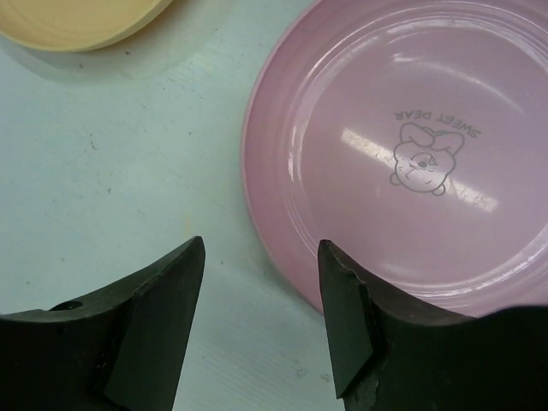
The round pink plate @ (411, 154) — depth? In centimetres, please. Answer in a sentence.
From the lens, the round pink plate @ (411, 154) is about 18.7 centimetres away.
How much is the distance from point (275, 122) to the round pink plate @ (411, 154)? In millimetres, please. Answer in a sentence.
The direct distance between point (275, 122) and the round pink plate @ (411, 154) works out to 81 millimetres.
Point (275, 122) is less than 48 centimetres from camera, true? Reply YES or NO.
YES
